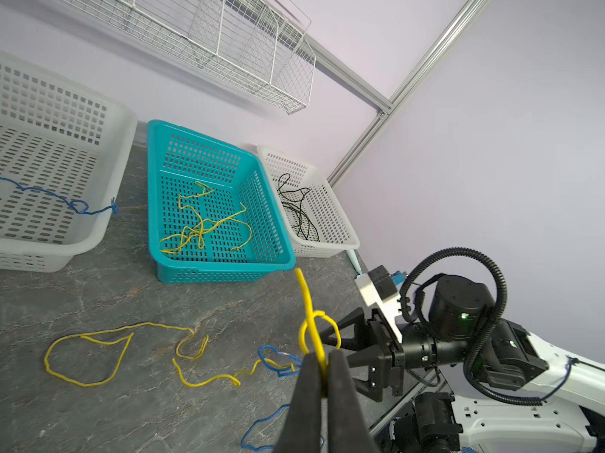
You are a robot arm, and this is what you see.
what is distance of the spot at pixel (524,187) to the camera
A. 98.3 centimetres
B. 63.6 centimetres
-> B
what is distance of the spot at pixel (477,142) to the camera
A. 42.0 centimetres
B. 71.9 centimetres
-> B
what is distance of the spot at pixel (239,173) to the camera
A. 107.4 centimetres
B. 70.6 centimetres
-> B
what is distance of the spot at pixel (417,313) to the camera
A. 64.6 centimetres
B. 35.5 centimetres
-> B
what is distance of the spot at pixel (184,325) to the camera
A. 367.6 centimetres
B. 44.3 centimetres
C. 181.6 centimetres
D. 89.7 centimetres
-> B
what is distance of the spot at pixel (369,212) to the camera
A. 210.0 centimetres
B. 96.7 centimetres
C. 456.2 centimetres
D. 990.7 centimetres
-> B
